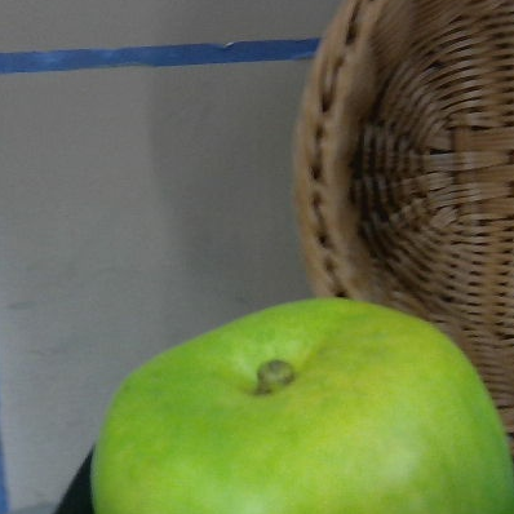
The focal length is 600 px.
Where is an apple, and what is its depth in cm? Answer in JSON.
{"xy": [328, 416], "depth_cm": 11.8}
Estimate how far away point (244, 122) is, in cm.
29.8
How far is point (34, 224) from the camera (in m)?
0.296
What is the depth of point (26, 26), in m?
0.287
